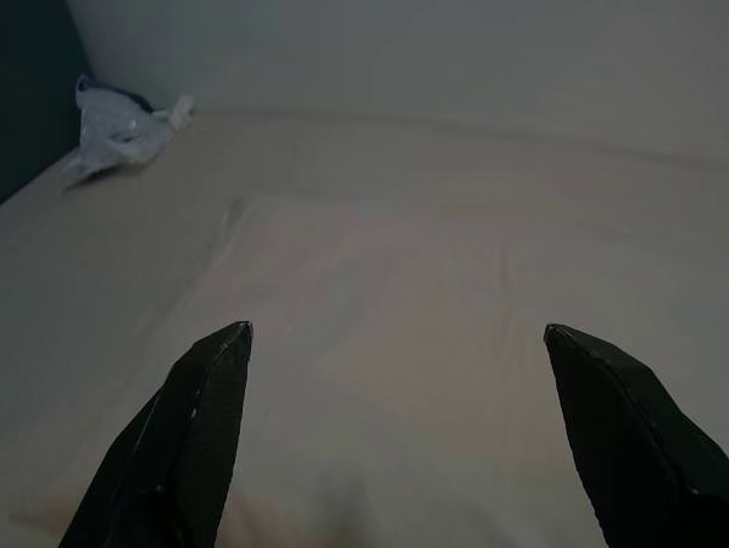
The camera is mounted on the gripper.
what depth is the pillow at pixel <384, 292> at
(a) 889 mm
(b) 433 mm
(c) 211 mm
b
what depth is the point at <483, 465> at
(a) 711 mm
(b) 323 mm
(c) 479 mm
b
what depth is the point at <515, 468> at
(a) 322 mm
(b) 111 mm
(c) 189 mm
a
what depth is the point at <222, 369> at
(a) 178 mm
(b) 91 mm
b
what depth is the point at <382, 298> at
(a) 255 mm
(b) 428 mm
b
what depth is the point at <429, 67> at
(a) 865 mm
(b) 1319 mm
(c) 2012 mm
a
